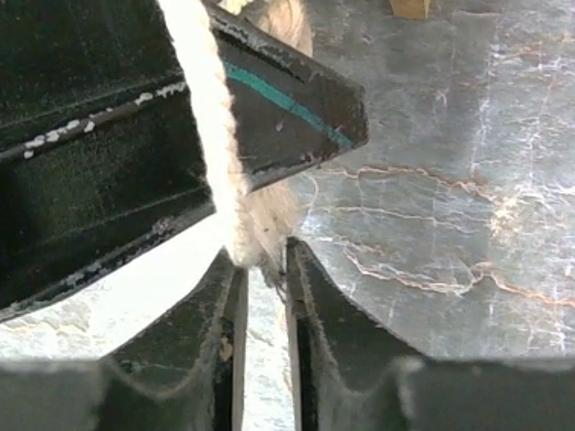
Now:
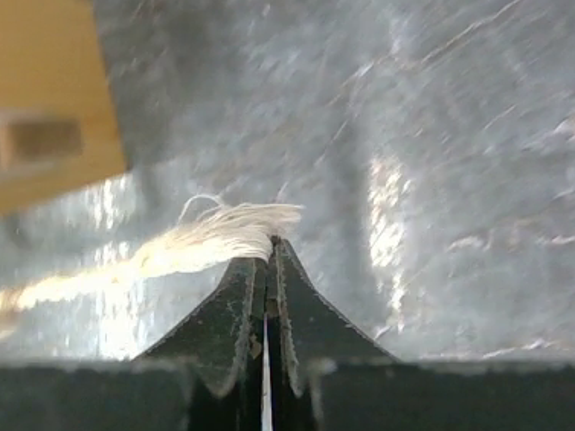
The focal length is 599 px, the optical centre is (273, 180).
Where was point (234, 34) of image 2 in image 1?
out of view
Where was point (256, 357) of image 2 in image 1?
on the gripper
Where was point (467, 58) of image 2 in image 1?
out of view
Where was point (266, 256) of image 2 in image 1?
on the gripper
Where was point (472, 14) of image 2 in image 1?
out of view
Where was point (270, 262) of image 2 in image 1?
on the gripper
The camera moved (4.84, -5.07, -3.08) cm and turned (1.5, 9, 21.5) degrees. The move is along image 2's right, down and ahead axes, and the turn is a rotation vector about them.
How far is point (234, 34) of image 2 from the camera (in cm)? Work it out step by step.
Match in image 1: out of view, so can't triangulate
Depth ≈ 20.2 cm
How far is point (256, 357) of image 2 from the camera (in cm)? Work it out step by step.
Match in image 1: it moves with the camera, so can't triangulate
Depth ≈ 8.3 cm
